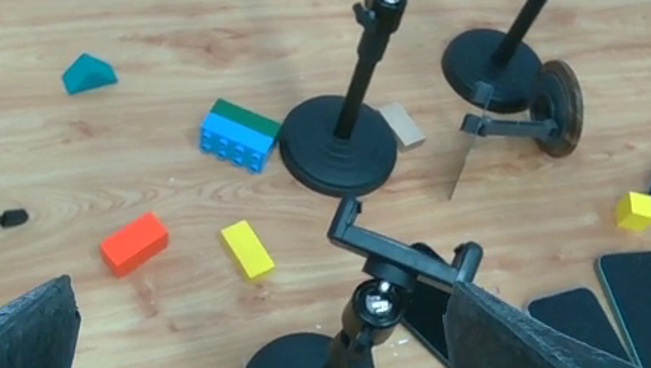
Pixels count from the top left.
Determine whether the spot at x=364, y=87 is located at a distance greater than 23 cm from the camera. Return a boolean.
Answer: True
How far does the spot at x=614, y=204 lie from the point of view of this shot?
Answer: It's 65.3 cm away.
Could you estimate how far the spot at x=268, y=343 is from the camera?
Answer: The camera is 48.4 cm from the spot at x=268, y=343.
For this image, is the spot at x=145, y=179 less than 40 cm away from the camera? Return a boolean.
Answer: False
